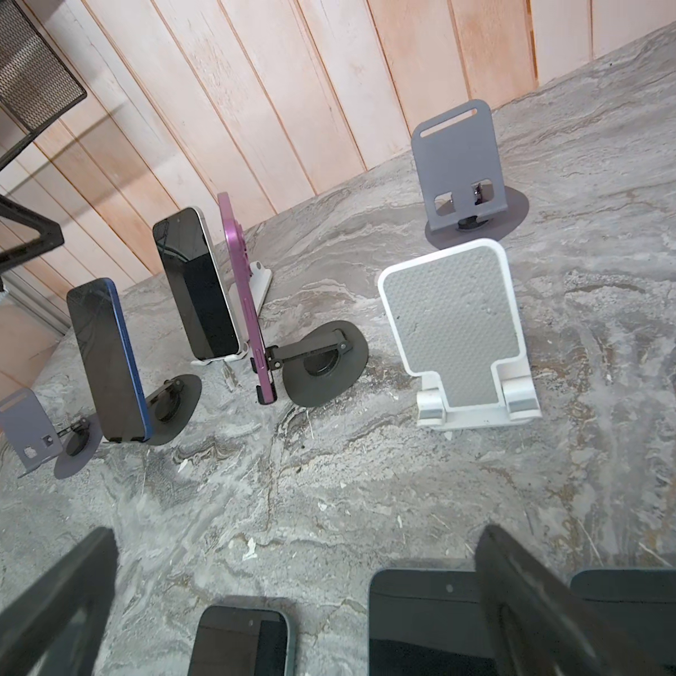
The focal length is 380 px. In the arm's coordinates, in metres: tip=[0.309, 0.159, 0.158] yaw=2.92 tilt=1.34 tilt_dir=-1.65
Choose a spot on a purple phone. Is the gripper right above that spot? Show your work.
Purple phone: pixel (232, 231)
Spot straight below the gripper: (447, 649)
Error right in the image ≈ -0.033 m
Error up in the image ≈ 0.167 m
Image right, in the arm's axes = (cos(yaw), sin(yaw)) = (cos(2.92), sin(2.92)) = (-0.976, 0.220)
Image up, in the arm's axes = (-sin(yaw), cos(yaw)) = (-0.220, -0.976)
Move = error right × image right + error up × image up = -0.033 × (-0.976, 0.220) + 0.167 × (-0.220, -0.976) = (-0.005, -0.170) m
New position = tip + move = (0.309, 0.159) + (-0.005, -0.170) = (0.304, -0.011) m
Length of the move = √((-0.005)² + (-0.170)²) = 0.170 m
Lined up (within 0.02 m)? 0.170 ≥ 0.02, so no
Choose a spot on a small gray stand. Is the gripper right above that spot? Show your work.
Small gray stand: pixel (473, 207)
Spot straight below the gripper: (447, 649)
Error right in the image ≈ 0.107 m
Error up in the image ≈ 0.249 m
Image right, in the arm's axes = (cos(yaw), sin(yaw)) = (cos(2.92), sin(2.92)) = (-0.976, 0.220)
Image up, in the arm's axes = (-sin(yaw), cos(yaw)) = (-0.220, -0.976)
Move = error right × image right + error up × image up = 0.107 × (-0.976, 0.220) + 0.249 × (-0.220, -0.976) = (-0.159, -0.219) m
New position = tip + move = (0.309, 0.159) + (-0.159, -0.219) = (0.150, -0.060) m
Length of the move = √((-0.159)² + (-0.219)²) = 0.271 m
Lined up (within 0.02 m)? 0.271 ≥ 0.02, so no
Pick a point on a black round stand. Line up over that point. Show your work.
Black round stand: pixel (319, 376)
Spot straight below the gripper: (447, 649)
Error right in the image ≈ -0.058 m
Error up in the image ≈ 0.184 m
Image right, in the arm's axes = (cos(yaw), sin(yaw)) = (cos(2.92), sin(2.92)) = (-0.976, 0.220)
Image up, in the arm's axes = (-sin(yaw), cos(yaw)) = (-0.220, -0.976)
Move = error right × image right + error up × image up = -0.058 × (-0.976, 0.220) + 0.184 × (-0.220, -0.976) = (0.016, -0.192) m
New position = tip + move = (0.309, 0.159) + (0.016, -0.192) = (0.325, -0.033) m
Length of the move = √(0.016² + (-0.192)²) = 0.193 m
Lined up to begin with (within 0.02 m)? 0.193 ≥ 0.02, so no
